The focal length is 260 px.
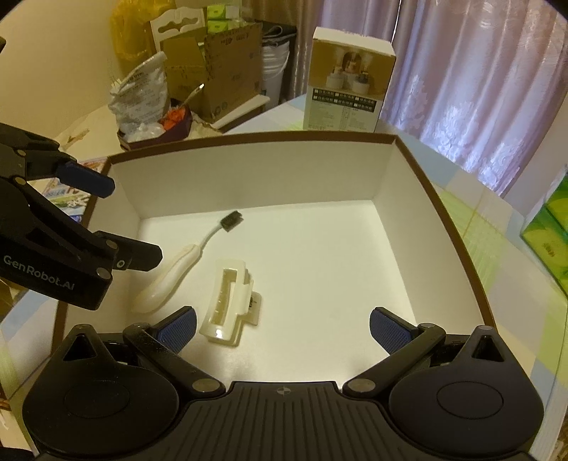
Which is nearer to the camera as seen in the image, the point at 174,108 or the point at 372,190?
the point at 372,190

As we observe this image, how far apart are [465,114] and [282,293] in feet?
4.09

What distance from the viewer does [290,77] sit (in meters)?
1.28

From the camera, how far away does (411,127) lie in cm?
116.8

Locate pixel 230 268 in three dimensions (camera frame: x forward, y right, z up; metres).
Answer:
(0.280, -0.053, -0.026)

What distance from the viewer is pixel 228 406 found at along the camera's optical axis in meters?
0.05

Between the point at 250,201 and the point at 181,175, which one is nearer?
the point at 181,175

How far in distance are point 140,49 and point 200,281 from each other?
1281mm

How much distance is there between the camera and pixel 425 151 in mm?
462

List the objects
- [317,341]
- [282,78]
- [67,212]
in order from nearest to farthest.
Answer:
[317,341]
[67,212]
[282,78]

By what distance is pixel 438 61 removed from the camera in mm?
834

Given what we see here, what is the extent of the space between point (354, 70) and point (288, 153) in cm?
20.8

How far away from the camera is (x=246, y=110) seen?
1085mm

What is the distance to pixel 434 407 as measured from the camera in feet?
0.14

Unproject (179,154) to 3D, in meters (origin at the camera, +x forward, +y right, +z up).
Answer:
(0.274, -0.115, 0.102)

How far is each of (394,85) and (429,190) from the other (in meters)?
1.18

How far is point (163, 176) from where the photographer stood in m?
0.29

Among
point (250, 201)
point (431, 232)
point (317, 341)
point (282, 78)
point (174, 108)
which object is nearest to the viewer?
point (431, 232)

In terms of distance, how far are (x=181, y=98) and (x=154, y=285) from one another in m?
0.95

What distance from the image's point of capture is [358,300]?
28.8 centimetres

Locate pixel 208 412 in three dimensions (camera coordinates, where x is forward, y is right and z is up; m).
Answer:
(0.047, -0.015, -0.036)

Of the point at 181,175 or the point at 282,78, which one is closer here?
the point at 181,175

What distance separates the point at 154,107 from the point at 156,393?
107.1 cm
